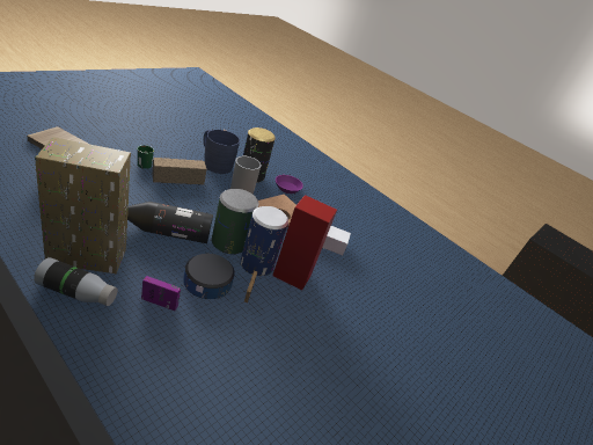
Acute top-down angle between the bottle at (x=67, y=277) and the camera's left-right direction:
13 degrees
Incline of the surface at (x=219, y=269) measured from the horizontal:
0 degrees
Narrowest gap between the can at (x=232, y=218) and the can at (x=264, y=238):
0.7cm
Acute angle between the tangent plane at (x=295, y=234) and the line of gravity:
0 degrees
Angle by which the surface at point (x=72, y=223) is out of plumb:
0 degrees
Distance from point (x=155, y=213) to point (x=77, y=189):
18.3cm
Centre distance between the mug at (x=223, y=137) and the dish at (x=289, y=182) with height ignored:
18.4cm
